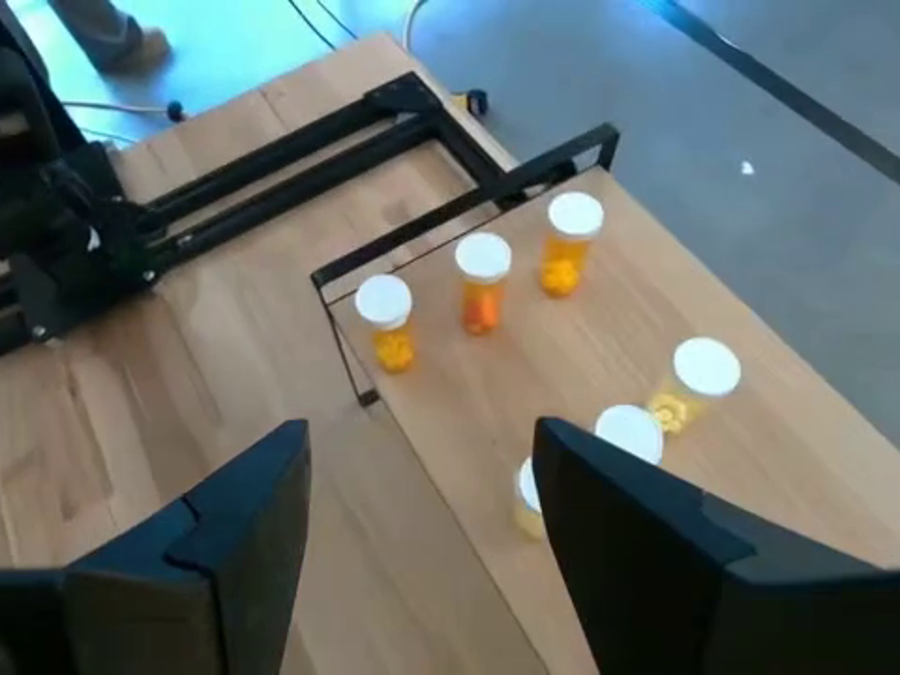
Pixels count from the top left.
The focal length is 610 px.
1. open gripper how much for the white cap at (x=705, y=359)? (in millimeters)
roughly 26 millimeters
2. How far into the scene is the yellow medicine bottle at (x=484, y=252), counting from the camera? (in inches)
roughly 11.6 inches
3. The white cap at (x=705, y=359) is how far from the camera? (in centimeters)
roughly 25.4 centimeters
